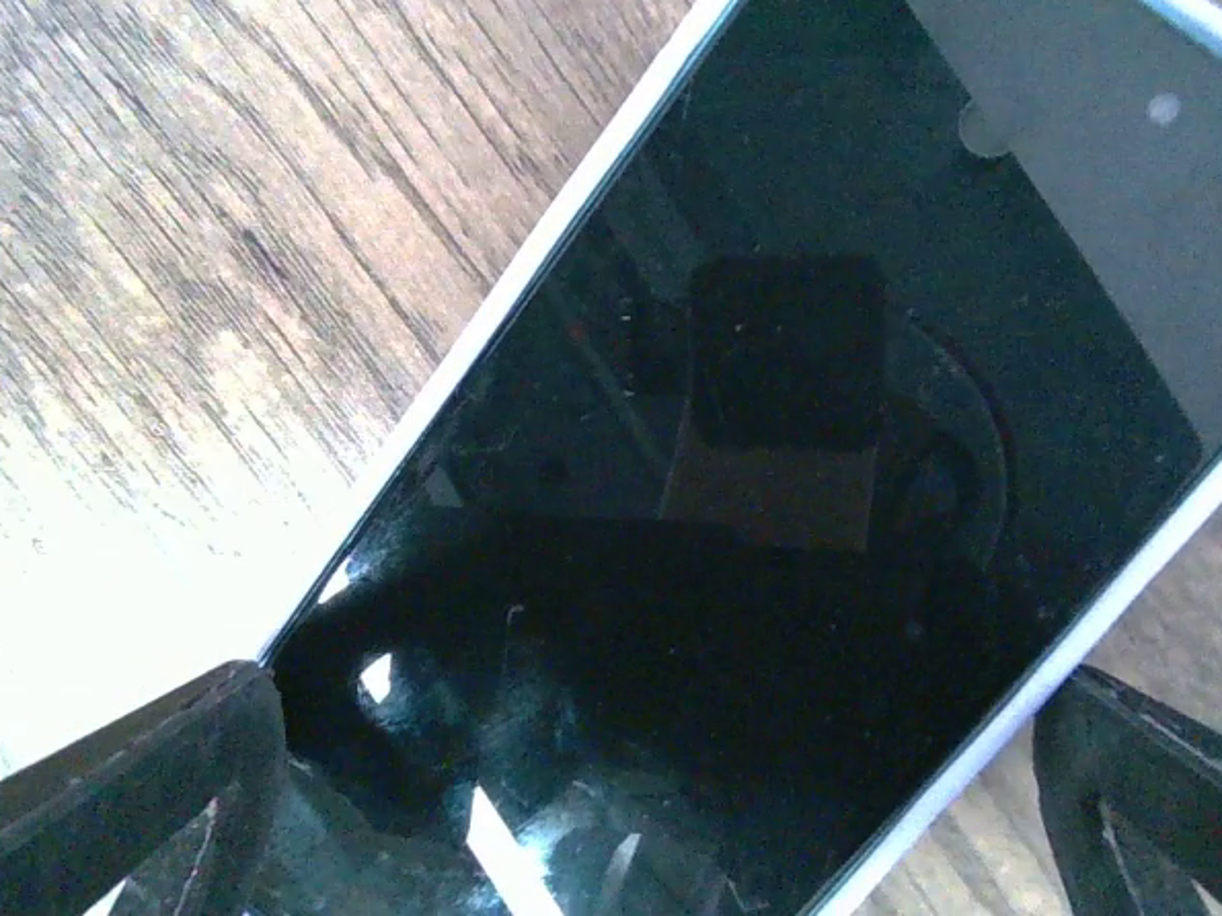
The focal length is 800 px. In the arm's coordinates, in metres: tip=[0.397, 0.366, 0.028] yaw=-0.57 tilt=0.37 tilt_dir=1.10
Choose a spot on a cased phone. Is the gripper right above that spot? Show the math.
Cased phone: at (816, 341)
Where the gripper would land: (661, 705)
Error right in the image ≈ 0.018 m
Error up in the image ≈ 0.044 m
Image right, in the arm's axes = (cos(yaw), sin(yaw)) = (cos(-0.57), sin(-0.57)) = (0.842, -0.540)
Image up, in the arm's axes = (-sin(yaw), cos(yaw)) = (0.540, 0.842)
Move = error right * image right + error up * image up = 0.018 * (0.842, -0.540) + 0.044 * (0.540, 0.842) = (0.039, 0.027) m
Goal = tip + move = (0.397, 0.366) + (0.039, 0.027) = (0.436, 0.393) m
Distance to move = sqrt(0.039^2 + 0.027^2) = 0.047 m
Lined up (within 0.02 m)? 0.047 >= 0.02, so no
